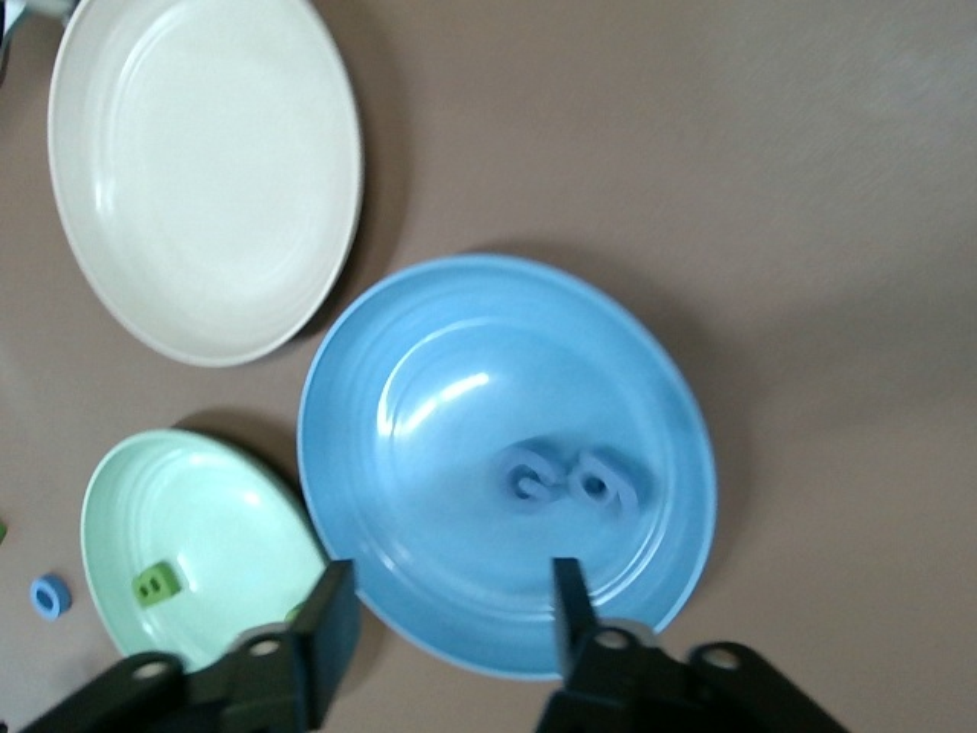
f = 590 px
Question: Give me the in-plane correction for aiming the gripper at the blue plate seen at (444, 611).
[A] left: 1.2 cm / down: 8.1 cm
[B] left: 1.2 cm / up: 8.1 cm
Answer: A

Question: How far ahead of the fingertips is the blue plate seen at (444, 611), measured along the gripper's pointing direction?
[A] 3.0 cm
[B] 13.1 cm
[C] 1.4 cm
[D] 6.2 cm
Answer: B

